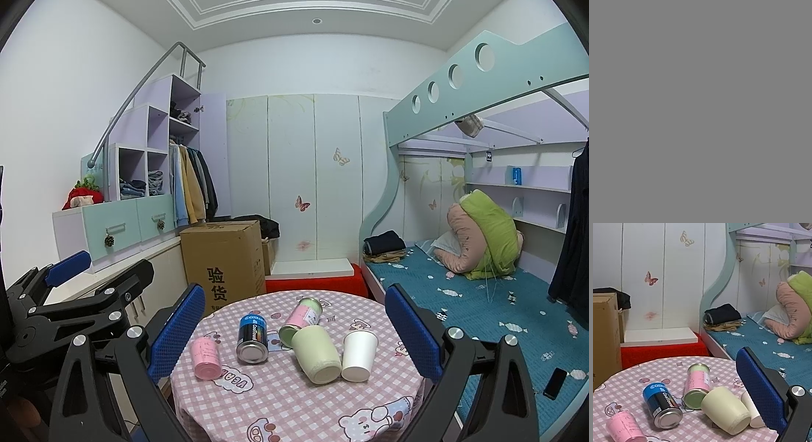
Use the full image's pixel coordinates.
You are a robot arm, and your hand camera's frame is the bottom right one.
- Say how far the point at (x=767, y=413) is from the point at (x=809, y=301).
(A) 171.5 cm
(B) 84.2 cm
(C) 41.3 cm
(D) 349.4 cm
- (A)
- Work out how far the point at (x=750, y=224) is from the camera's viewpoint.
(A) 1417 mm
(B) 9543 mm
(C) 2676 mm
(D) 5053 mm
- (A)
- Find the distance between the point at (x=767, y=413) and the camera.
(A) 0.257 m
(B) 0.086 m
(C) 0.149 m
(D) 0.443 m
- (B)
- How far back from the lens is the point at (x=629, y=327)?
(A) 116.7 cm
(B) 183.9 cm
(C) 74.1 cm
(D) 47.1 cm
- (B)
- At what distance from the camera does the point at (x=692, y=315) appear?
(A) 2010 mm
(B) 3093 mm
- (A)
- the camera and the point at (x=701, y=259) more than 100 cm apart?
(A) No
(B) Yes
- (B)
